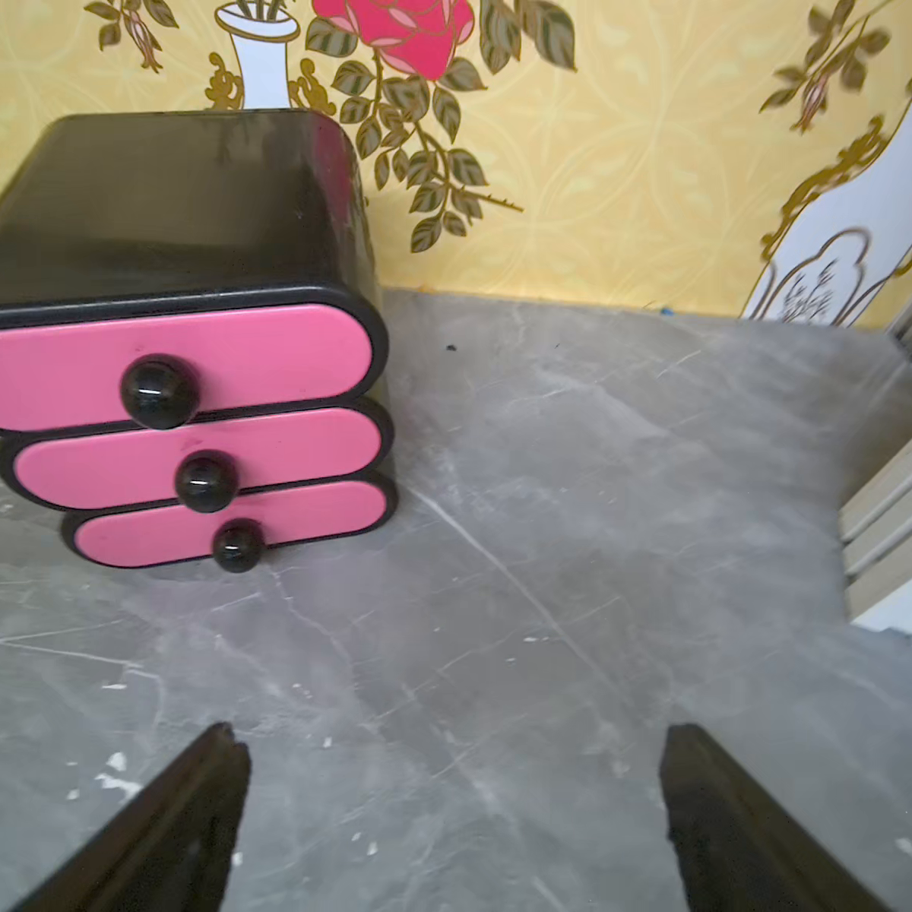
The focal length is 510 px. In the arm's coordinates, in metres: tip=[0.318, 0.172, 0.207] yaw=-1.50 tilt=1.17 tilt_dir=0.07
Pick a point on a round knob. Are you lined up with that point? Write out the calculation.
Round knob: at (158, 393)
Spot straight below the gripper: (440, 861)
Error right in the image ≈ -0.121 m
Error up in the image ≈ 0.133 m
Image right, in the arm's axes = (cos(yaw), sin(yaw)) = (cos(-1.50), sin(-1.50)) = (0.071, -0.997)
Image up, in the arm's axes = (-sin(yaw), cos(yaw)) = (0.997, 0.071)
Move = error right · image right + error up · image up = -0.121 · (0.071, -0.997) + 0.133 · (0.997, 0.071) = (0.124, 0.130) m
Goal = tip + move = (0.318, 0.172) + (0.124, 0.130) = (0.442, 0.302) m
Length of the move = √(0.124² + 0.130²) = 0.180 m
Lined up (within 0.02 m)? 0.180 ≥ 0.02, so no
